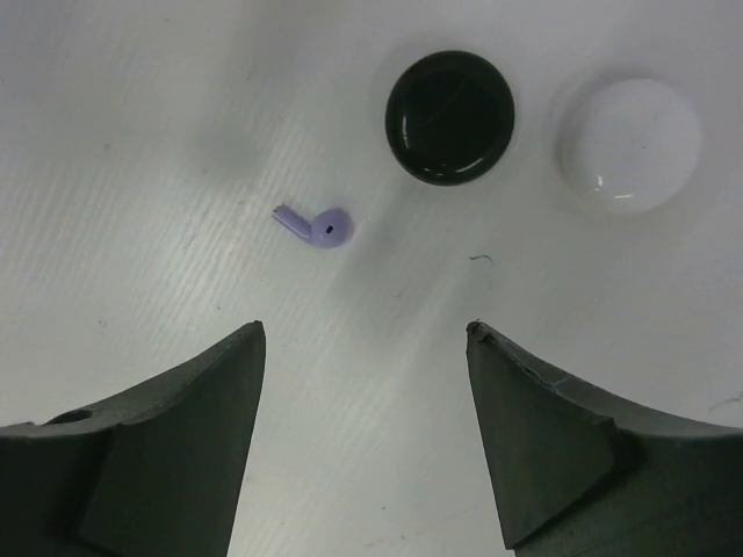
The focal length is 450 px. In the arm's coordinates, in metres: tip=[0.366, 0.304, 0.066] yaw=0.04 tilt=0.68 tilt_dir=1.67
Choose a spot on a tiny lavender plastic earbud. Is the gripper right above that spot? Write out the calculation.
Tiny lavender plastic earbud: at (329, 231)
Where the gripper would land: (372, 292)
Gap right in the image ~ -0.018 m
Gap up in the image ~ 0.028 m
Image right, in the arm's axes = (cos(yaw), sin(yaw)) = (cos(0.04), sin(0.04)) = (0.999, 0.040)
Image up, in the arm's axes = (-sin(yaw), cos(yaw)) = (-0.040, 0.999)
Move = gap right * image right + gap up * image up = -0.018 * (0.999, 0.040) + 0.028 * (-0.040, 0.999) = (-0.019, 0.027) m
Target = tip + move = (0.366, 0.304) + (-0.019, 0.027) = (0.347, 0.331) m
Distance to move = sqrt((-0.019)**2 + 0.027**2) = 0.033 m
Lined up (within 0.02 m)? 0.033 >= 0.02, so no
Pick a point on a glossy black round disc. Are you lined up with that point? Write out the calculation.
Glossy black round disc: at (449, 118)
Where the gripper would land: (372, 292)
Gap right in the image ~ 0.029 m
Gap up in the image ~ 0.071 m
Image right, in the arm's axes = (cos(yaw), sin(yaw)) = (cos(0.04), sin(0.04)) = (0.999, 0.040)
Image up, in the arm's axes = (-sin(yaw), cos(yaw)) = (-0.040, 0.999)
Move = gap right * image right + gap up * image up = 0.029 * (0.999, 0.040) + 0.071 * (-0.040, 0.999) = (0.026, 0.072) m
Target = tip + move = (0.366, 0.304) + (0.026, 0.072) = (0.392, 0.376) m
Distance to move = sqrt(0.026**2 + 0.072**2) = 0.077 m
Lined up (within 0.02 m)? 0.077 >= 0.02, so no
